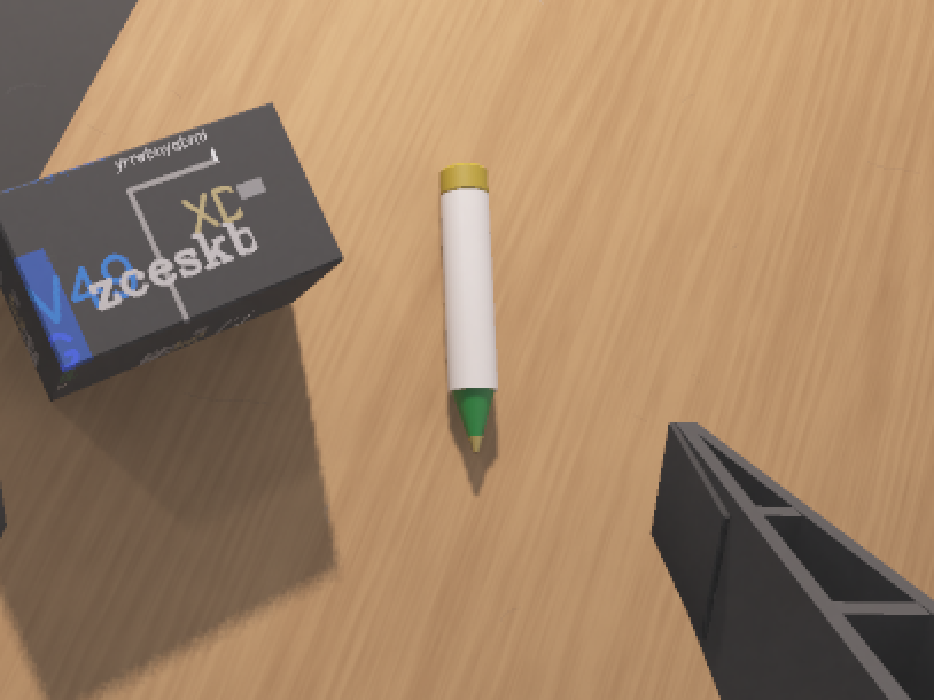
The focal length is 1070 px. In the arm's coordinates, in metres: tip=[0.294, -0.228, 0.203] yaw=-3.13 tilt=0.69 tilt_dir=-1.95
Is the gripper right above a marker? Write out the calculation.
Marker: at (469, 294)
Where the gripper would land, going straight down: (137, 524)
Offset right in the picture ≈ 0.098 m
Offset up in the picture ≈ 0.073 m
Picture right, in the arm's axes = (cos(yaw), sin(yaw)) = (cos(-3.13), sin(-3.13)) = (-1.000, -0.012)
Picture up, in the arm's axes = (-sin(yaw), cos(yaw)) = (0.012, -1.000)
Move = offset right × picture right + offset up × picture up = 0.098 × (-1.000, -0.012) + 0.073 × (0.012, -1.000) = (-0.097, -0.074) m
New position = tip + move = (0.294, -0.228) + (-0.097, -0.074) = (0.197, -0.302) m
Length of the move = √((-0.097)² + (-0.074)²) = 0.122 m
Lined up (within 0.02 m)? 0.122 ≥ 0.02, so no
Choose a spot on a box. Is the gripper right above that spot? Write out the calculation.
Box: at (157, 246)
Where the gripper would land, going straight down: (137, 524)
Offset right in the picture ≈ -0.005 m
Offset up in the picture ≈ 0.067 m
Picture right, in the arm's axes = (cos(yaw), sin(yaw)) = (cos(-3.13), sin(-3.13)) = (-1.000, -0.012)
Picture up, in the arm's axes = (-sin(yaw), cos(yaw)) = (0.012, -1.000)
Move = offset right × picture right + offset up × picture up = -0.005 × (-1.000, -0.012) + 0.067 × (0.012, -1.000) = (0.006, -0.067) m
New position = tip + move = (0.294, -0.228) + (0.006, -0.067) = (0.300, -0.295) m
Length of the move = √(0.006² + (-0.067)²) = 0.067 m
Lined up (within 0.02 m)? 0.067 ≥ 0.02, so no
